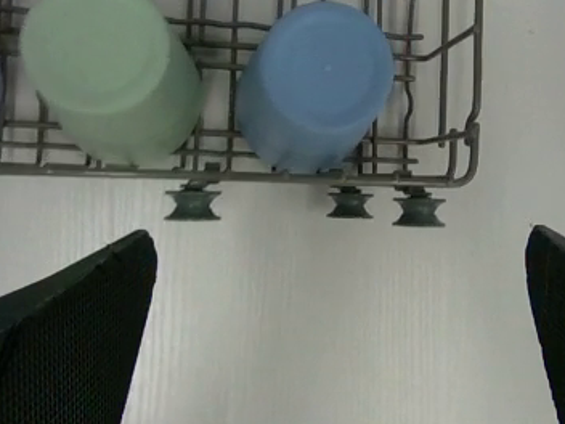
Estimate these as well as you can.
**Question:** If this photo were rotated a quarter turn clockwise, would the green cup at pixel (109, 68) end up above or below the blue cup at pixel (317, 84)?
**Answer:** Above

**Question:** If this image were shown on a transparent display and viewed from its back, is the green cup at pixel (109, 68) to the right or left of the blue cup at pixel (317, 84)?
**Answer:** Right

